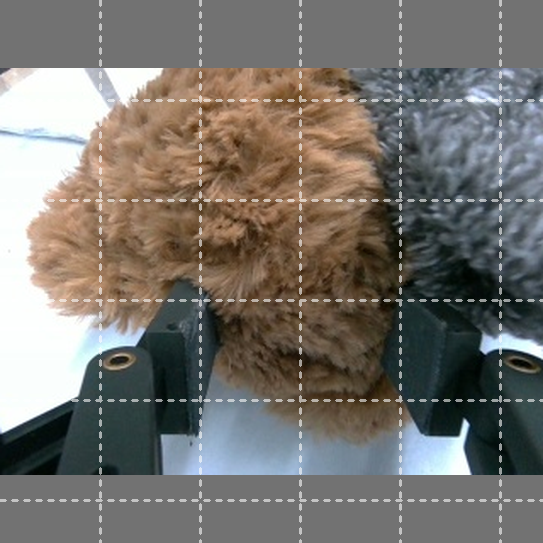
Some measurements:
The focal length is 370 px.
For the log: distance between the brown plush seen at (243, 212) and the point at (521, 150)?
about 0.05 m
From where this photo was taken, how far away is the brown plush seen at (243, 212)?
about 0.08 m
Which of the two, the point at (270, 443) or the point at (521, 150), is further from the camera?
the point at (270, 443)
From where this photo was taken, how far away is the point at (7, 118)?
about 0.32 m
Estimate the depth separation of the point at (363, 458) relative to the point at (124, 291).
about 0.04 m
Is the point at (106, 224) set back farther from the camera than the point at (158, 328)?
yes
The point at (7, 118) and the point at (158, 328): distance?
about 0.36 m
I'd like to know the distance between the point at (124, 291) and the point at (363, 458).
about 0.11 m
